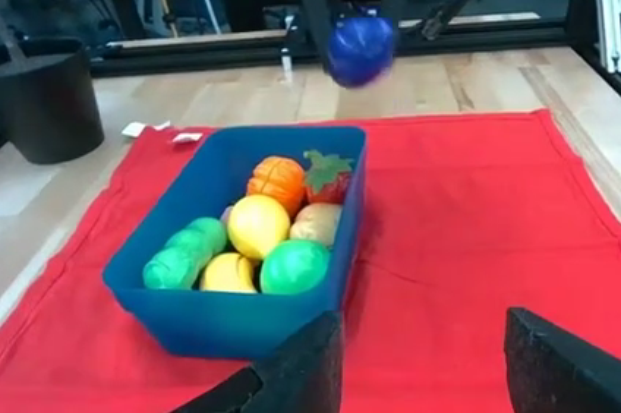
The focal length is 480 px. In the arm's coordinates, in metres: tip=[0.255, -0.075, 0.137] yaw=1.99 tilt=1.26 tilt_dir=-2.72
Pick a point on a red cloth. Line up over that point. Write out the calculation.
Red cloth: at (494, 233)
Spot straight below the gripper: below the image
Error right in the image ≈ 0.079 m
Error up in the image ≈ 0.219 m
Image right, in the arm's axes = (cos(yaw), sin(yaw)) = (cos(1.99), sin(1.99)) = (-0.407, 0.913)
Image up, in the arm's axes = (-sin(yaw), cos(yaw)) = (-0.913, -0.407)
Move = error right × image right + error up × image up = 0.079 × (-0.407, 0.913) + 0.219 × (-0.913, -0.407) = (-0.232, -0.017) m
Goal = tip + move = (0.255, -0.075) + (-0.232, -0.017) = (0.023, -0.092) m
Length of the move = √((-0.232)² + (-0.017)²) = 0.233 m
Lined up to begin with (within 0.02 m)? 0.233 ≥ 0.02, so no
